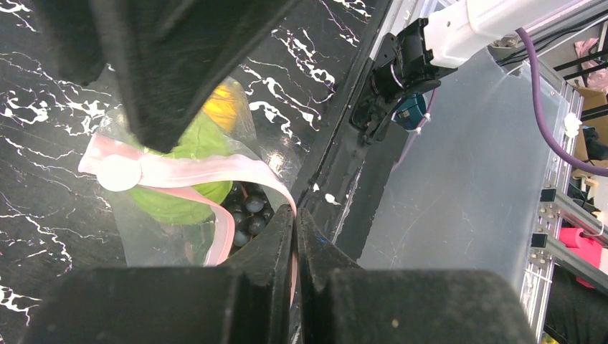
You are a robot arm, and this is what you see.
Prompt: How much distance lies between the surface at (353, 213) and the surface at (551, 33), point to point?
[A] 530 millimeters
[B] 247 millimeters
Response: A

Prompt: The surface at (353, 213) vs the surface at (520, 236): is the first one farther from the camera?
[A] No
[B] Yes
Response: A

Prompt: What distance separates the surface at (492, 327) from the camera?
[A] 14 millimeters
[B] 29 millimeters
Response: B

Prompt: depth from camera for the surface at (551, 33)
[A] 591 millimeters
[B] 357 millimeters
[C] 130 millimeters
[D] 216 millimeters
Response: A

Prompt: What distance is there between the surface at (432, 147) and the surface at (535, 246)?
[A] 163 millimeters
[B] 39 millimeters
[C] 79 millimeters
[D] 335 millimeters
Response: D

Prompt: Say how far the surface at (492, 327) is from the surface at (520, 236).
[A] 779 millimeters
[B] 1297 millimeters
Response: A

Prompt: I'd like the distance from the camera to the surface at (432, 147).
[A] 581 millimeters
[B] 279 millimeters
[C] 1211 millimeters
[D] 134 millimeters
Response: A

